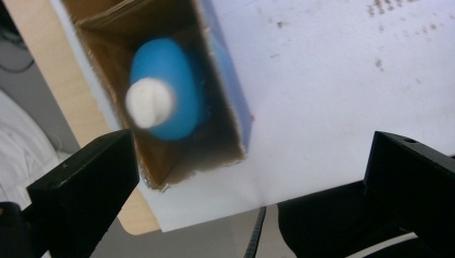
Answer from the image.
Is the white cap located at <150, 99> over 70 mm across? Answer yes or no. No
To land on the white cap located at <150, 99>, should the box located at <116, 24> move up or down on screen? Down
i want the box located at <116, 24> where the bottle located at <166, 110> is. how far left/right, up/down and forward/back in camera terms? Right 55 mm; down 78 mm; back 41 mm
